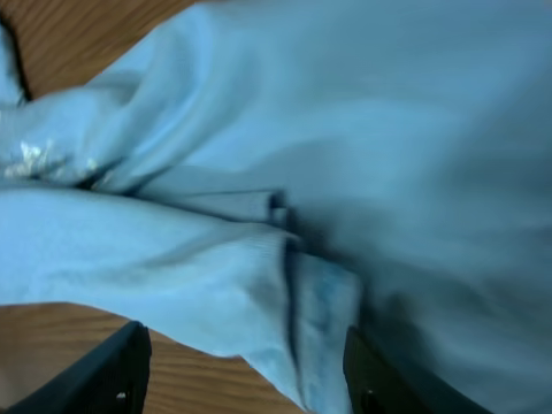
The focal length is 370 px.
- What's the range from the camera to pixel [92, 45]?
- About 8.1 in.
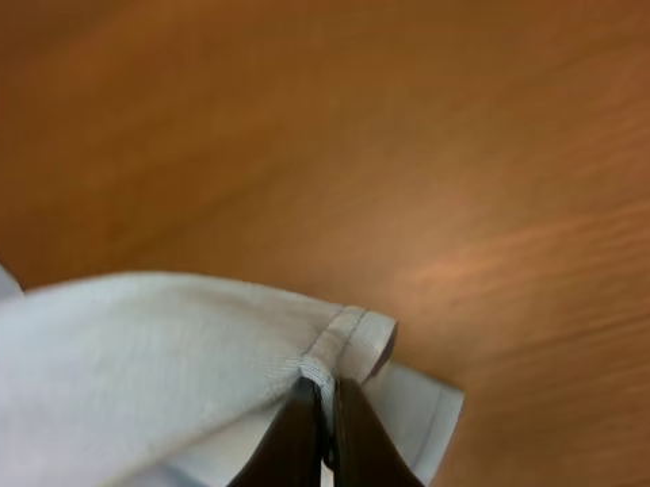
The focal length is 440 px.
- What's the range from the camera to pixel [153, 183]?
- About 15.9 in.
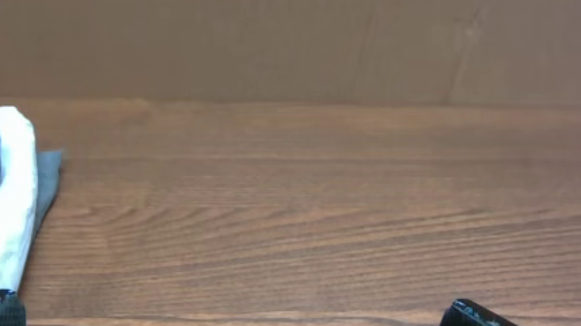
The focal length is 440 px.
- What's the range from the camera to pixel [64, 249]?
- About 12.9 in.
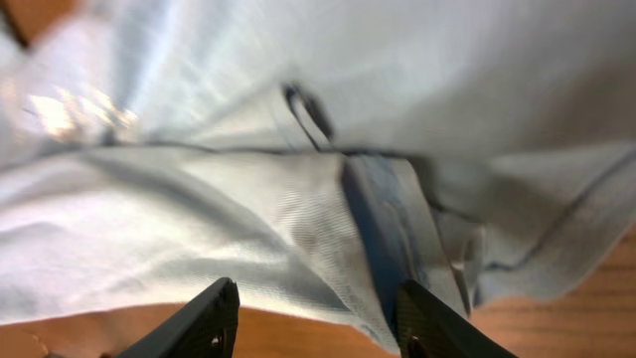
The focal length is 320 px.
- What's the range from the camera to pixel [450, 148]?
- About 4.8 in.
